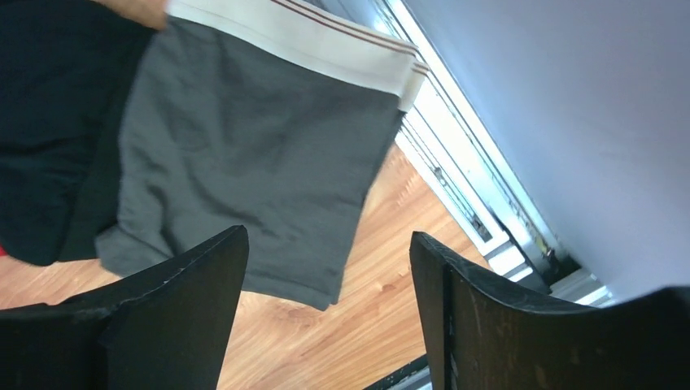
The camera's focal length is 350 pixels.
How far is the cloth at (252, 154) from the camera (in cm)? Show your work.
Real span ≈ 16.1 cm
Endpoints: (127, 106), (365, 198)
Span in the image = √((365 − 127)² + (198 − 106)²) = 255 px
Distance from the camera = focal length × real span ÷ span in the image = 350 × 16.1 ÷ 255 = 22.1 cm
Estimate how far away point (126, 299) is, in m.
0.07
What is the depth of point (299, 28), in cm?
20.7
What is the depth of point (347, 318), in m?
0.31
